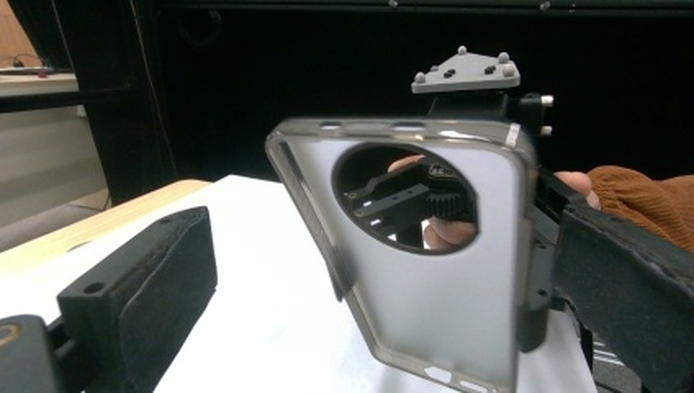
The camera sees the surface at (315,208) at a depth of 5.6 inches.
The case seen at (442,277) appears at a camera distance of 5.4 inches.
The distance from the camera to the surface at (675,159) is 40.4 inches.
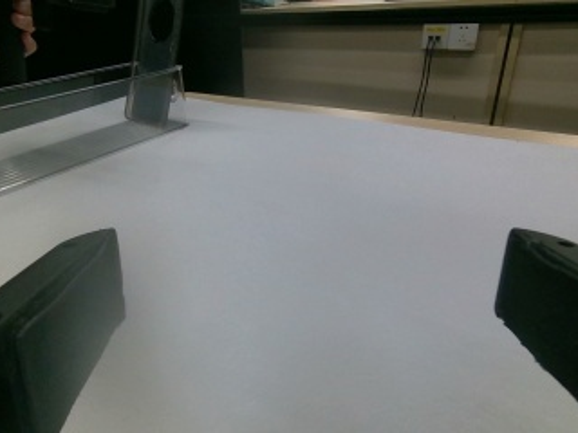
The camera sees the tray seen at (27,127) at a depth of 13.6 inches.
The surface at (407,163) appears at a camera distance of 14.0 inches.
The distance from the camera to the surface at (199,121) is 19.9 inches.
